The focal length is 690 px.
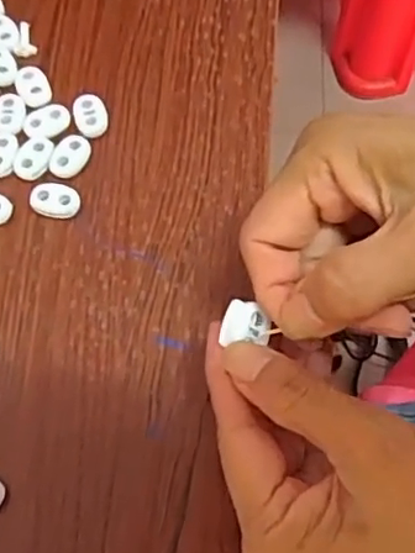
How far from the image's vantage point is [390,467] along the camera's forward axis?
20.1 centimetres

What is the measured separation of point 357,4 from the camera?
3.105 ft

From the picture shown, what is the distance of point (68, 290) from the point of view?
307 mm

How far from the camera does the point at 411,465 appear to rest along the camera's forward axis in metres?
0.20

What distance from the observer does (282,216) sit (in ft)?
0.79

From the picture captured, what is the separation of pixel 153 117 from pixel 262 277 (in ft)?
0.43

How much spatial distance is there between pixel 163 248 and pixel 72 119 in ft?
0.27

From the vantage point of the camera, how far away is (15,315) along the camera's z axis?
0.30m

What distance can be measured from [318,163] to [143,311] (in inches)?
4.24

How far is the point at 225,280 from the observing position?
0.30 m

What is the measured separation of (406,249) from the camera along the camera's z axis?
0.21 meters

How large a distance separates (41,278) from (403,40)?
0.78 meters

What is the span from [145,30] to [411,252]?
0.22m

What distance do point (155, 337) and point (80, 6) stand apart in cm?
19.3

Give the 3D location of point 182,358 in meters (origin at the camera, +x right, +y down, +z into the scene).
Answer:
(-0.011, 0.035, 0.290)

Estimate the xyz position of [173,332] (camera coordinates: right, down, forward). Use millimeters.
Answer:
(-15, 25, 295)

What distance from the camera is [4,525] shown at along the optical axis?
258mm

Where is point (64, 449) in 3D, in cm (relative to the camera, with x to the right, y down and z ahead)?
(-5.8, 7.0, 27.3)
